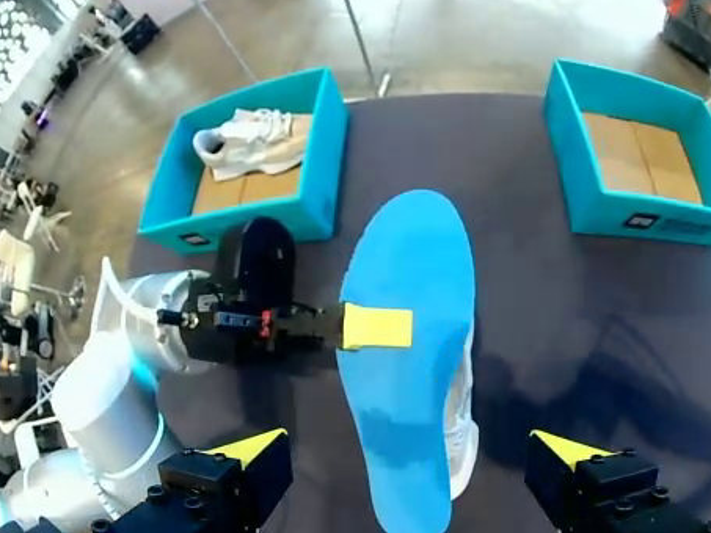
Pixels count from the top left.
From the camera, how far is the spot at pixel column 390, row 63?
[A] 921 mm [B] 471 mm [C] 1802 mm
C
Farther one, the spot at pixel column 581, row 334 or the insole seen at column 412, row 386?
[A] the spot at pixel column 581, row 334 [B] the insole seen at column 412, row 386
A
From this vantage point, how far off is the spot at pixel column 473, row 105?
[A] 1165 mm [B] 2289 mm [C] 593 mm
C
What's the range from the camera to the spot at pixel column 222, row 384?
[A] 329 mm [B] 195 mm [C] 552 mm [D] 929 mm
C
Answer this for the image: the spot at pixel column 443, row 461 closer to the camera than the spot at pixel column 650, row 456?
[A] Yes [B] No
A
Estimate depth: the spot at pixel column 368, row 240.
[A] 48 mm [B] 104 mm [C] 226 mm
C
